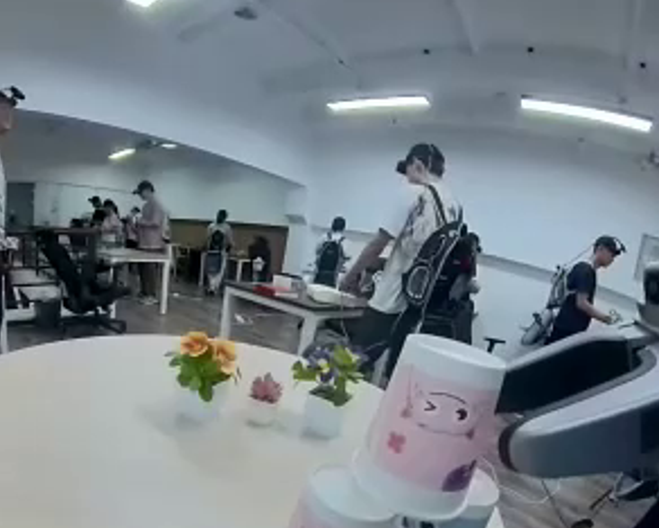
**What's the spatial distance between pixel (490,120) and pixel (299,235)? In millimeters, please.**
approx 3222 millimeters

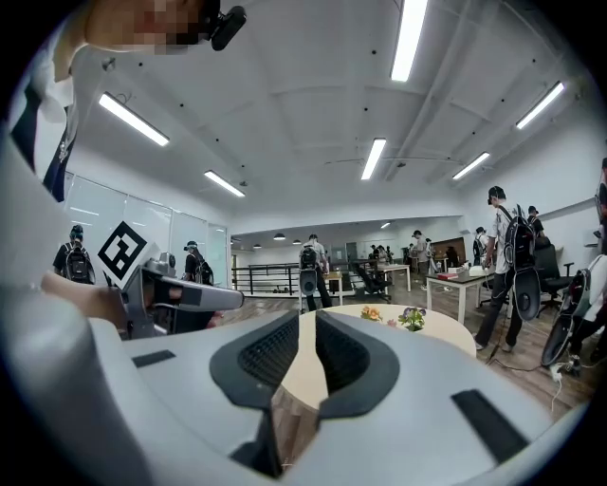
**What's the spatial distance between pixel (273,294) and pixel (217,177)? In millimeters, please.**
approx 3467 millimeters

